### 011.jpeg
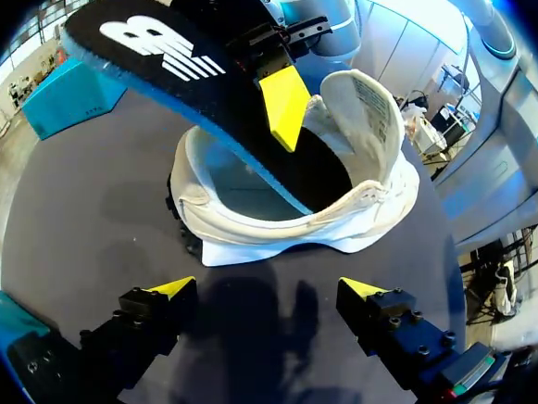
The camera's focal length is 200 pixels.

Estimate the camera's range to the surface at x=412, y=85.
172.4 centimeters

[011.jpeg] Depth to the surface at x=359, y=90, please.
10.6 centimeters

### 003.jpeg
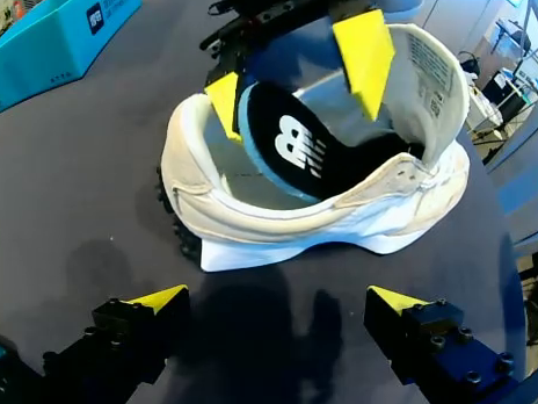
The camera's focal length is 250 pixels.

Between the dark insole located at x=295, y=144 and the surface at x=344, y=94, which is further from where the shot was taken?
The surface at x=344, y=94

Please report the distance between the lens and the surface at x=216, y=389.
14.3 centimeters

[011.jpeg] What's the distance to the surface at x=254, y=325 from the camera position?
15.8 centimeters

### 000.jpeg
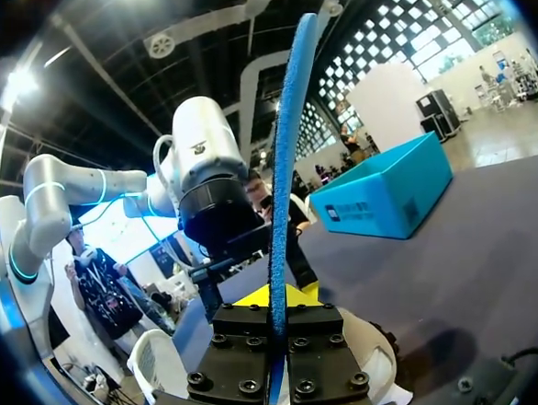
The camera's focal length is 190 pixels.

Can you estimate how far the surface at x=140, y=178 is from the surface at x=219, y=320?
63.9 centimeters

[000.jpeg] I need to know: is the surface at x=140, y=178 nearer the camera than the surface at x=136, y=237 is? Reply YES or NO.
YES

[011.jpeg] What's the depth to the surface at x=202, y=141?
10.5 centimeters

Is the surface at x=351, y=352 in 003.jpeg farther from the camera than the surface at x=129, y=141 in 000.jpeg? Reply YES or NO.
NO

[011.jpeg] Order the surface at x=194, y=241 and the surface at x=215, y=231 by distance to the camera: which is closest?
The surface at x=215, y=231

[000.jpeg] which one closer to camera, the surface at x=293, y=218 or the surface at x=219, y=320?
The surface at x=219, y=320

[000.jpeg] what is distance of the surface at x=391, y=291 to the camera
21.5 centimeters

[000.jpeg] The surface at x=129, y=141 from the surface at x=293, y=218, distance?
586.6 centimeters

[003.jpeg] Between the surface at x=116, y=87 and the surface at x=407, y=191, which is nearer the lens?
The surface at x=407, y=191

